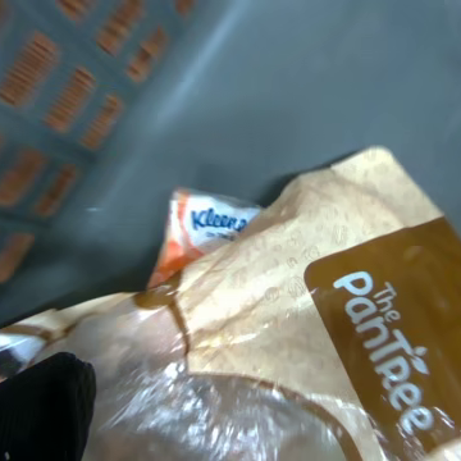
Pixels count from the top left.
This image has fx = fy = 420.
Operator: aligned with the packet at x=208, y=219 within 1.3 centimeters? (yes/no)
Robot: No
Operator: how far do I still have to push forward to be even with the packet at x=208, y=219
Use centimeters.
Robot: 8.8 centimeters
